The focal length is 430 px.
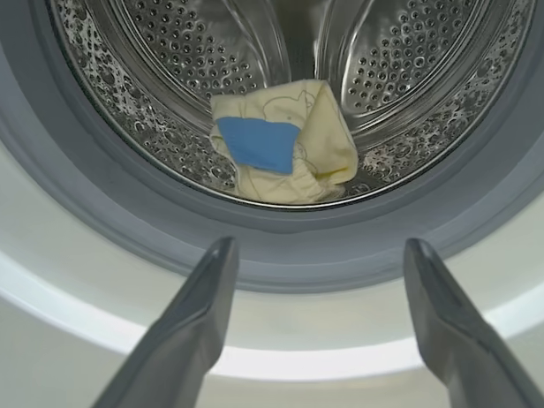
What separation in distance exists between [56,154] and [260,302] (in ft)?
0.551

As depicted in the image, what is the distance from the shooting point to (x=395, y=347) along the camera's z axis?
1.113 feet

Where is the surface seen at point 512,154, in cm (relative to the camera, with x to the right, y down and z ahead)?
(13.8, -2.8, 23.6)

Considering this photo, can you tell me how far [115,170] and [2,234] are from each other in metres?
0.085

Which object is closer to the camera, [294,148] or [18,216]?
[18,216]

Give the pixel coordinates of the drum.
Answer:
[178, 12]

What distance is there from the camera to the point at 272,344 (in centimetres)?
35.6

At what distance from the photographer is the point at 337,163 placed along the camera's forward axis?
1.367 ft

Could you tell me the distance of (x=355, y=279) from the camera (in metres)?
0.304

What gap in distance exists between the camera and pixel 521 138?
0.230 metres

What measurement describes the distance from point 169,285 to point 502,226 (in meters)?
0.231

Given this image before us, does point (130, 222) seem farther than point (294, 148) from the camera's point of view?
No

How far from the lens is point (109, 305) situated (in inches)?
13.36

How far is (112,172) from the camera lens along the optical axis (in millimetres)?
290

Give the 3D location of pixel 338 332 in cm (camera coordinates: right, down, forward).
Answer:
(5.3, 10.1, 34.3)

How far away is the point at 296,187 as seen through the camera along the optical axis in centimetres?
40.0

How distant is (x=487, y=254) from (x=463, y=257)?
0.016m
